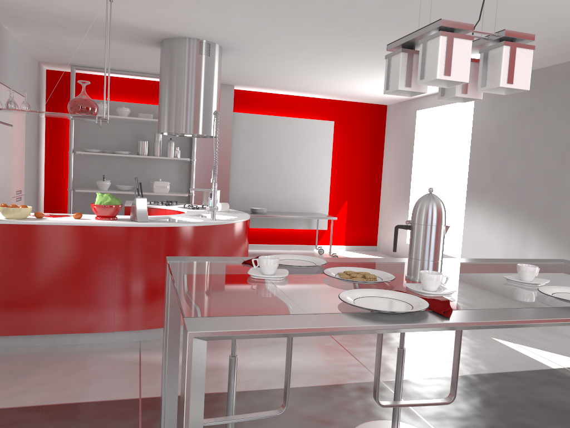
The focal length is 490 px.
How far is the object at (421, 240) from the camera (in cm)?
152.9
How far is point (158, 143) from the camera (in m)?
6.94
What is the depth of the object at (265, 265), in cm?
145.3
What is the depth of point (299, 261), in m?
1.67
